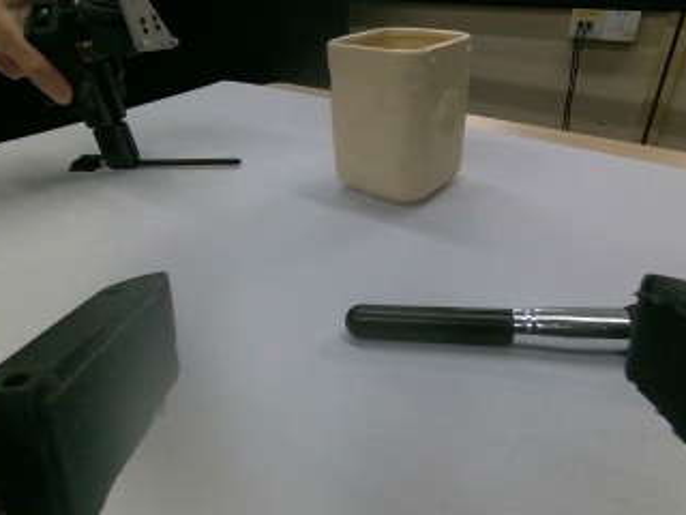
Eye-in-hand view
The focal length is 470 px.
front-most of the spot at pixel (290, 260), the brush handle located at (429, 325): brush handle located at (429, 325)
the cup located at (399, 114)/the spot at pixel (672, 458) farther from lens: cup located at (399, 114)
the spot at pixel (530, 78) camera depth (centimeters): 140.9
